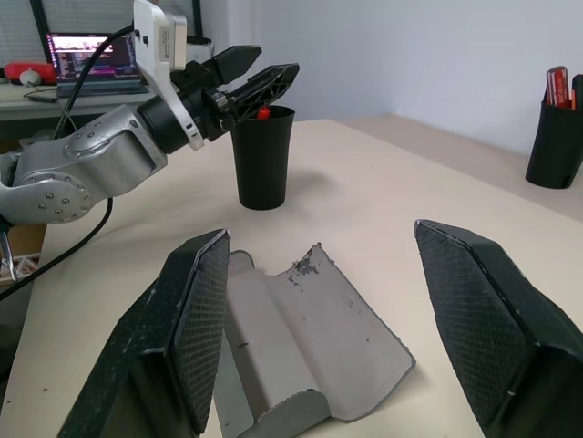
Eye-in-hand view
<question>Tell me the distance from the viewpoint to the surface at (427, 406). (in m) Roughly is fine.</question>
<answer>0.22 metres</answer>
<question>Is the surface at (281, 350) less than 0.12 metres away from where the picture was taken? Return a boolean.</question>
<answer>false</answer>
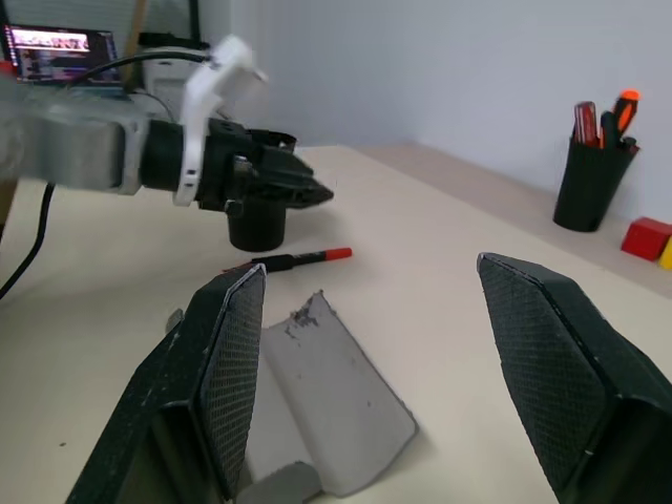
<question>Tell me the distance from the viewpoint to the surface at (534, 378). (in m) Roughly is fine.</question>
<answer>0.08 metres</answer>
<question>Is the surface at (214, 316) less than 0.04 metres away from where the picture was taken? Return a boolean.</question>
<answer>false</answer>
